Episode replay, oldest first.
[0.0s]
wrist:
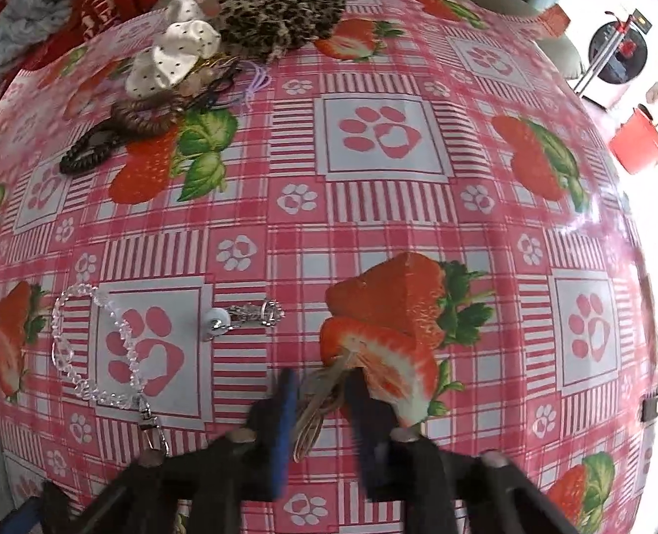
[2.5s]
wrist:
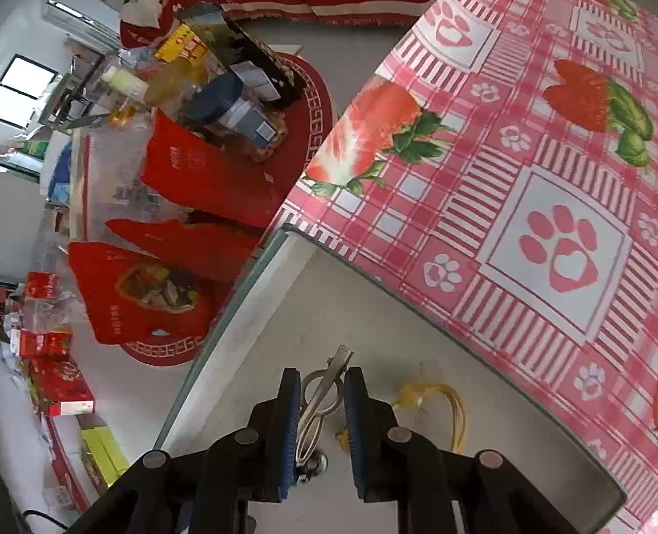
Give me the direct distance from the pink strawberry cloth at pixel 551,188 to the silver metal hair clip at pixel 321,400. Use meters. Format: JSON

{"value_m": 0.156}

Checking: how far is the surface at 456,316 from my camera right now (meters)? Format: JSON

{"value_m": 0.133}

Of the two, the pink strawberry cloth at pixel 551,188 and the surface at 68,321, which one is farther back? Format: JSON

{"value": "surface at 68,321"}

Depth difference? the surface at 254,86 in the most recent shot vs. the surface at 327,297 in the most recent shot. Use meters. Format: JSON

{"value_m": 0.270}

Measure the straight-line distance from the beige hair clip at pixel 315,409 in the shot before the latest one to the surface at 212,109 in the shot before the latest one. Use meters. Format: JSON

{"value_m": 0.186}

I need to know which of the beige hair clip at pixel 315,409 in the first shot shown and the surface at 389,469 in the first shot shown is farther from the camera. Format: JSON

{"value": "beige hair clip at pixel 315,409 in the first shot shown"}

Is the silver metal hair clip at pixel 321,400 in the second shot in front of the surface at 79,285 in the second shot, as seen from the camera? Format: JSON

{"value": true}

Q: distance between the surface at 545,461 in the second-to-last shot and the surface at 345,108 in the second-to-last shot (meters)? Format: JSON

{"value_m": 0.235}

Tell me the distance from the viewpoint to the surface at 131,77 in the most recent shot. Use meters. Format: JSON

{"value_m": 0.474}

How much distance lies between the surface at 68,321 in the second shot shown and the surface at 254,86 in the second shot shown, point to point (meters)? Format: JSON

{"value_m": 0.511}

